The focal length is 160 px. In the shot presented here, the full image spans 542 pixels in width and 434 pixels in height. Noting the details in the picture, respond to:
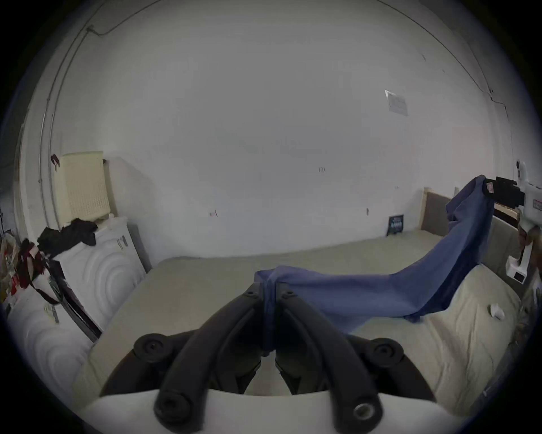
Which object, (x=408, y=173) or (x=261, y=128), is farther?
(x=408, y=173)

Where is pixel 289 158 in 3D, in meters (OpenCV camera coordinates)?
(0.102, -0.325, 0.836)

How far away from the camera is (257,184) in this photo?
2.857ft

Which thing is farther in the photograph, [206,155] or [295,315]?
[206,155]

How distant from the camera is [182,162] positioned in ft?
2.642

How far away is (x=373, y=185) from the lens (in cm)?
90.7

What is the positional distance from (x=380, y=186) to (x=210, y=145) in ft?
3.610

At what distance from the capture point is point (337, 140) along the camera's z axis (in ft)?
2.672

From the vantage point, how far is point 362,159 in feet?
2.802

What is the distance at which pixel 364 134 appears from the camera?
0.803 m

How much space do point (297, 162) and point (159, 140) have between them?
2.785ft

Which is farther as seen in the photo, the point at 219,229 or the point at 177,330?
the point at 219,229

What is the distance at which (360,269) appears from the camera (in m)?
0.689

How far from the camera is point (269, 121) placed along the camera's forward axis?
2.518ft

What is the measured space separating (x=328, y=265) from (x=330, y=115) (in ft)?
2.765

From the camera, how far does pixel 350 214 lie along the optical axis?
95.7cm

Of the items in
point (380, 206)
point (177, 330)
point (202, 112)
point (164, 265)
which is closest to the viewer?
point (177, 330)

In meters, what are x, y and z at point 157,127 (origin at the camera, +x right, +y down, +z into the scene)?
(-0.702, -0.556, 0.717)

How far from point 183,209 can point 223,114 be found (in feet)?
1.990

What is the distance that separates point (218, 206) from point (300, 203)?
1.560ft

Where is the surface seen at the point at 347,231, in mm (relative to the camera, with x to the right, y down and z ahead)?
(511, 95, 991)

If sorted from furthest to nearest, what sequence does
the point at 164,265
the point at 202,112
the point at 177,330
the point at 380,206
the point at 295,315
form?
1. the point at 380,206
2. the point at 164,265
3. the point at 202,112
4. the point at 177,330
5. the point at 295,315

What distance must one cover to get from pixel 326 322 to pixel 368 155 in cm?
107.8
